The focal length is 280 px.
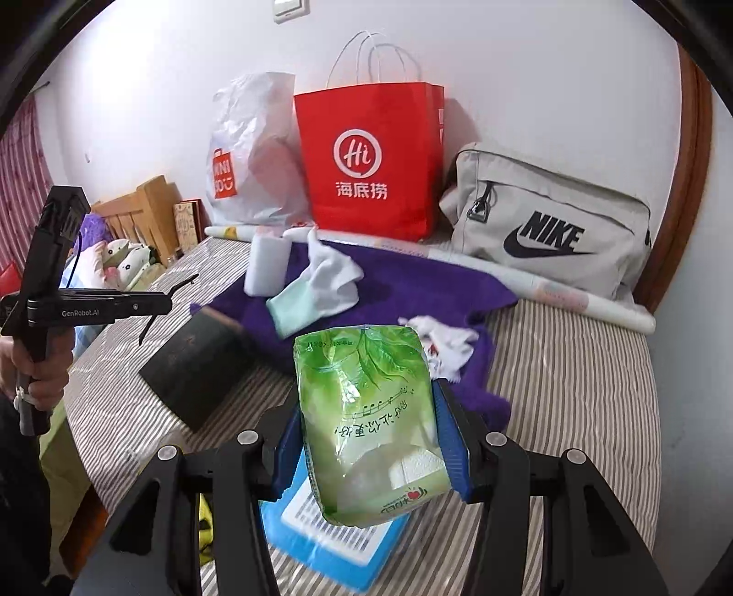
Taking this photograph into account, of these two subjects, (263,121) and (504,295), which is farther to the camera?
(263,121)

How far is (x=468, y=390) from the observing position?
0.722 ft

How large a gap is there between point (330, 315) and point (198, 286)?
28.5 centimetres

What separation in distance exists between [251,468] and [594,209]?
1.494 feet

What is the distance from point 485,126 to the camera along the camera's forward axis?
1.271ft

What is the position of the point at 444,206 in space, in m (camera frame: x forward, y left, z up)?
(0.421, -0.116, 0.169)

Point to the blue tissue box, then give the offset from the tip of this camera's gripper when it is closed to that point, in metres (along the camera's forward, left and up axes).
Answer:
[330,541], offset (0.000, 0.027, -0.105)

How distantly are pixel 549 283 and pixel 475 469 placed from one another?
1.163 feet

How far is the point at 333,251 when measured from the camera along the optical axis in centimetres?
33.4

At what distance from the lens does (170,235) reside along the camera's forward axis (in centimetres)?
83.7

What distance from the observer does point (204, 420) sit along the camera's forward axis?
249 millimetres

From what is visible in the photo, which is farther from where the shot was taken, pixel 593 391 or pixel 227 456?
pixel 593 391

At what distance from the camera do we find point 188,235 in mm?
825

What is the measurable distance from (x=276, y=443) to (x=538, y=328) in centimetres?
35.3

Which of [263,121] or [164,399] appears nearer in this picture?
[164,399]

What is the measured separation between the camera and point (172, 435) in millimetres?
235

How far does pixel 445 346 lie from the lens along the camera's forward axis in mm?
278

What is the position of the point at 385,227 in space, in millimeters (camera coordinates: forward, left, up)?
(472, -23, 146)
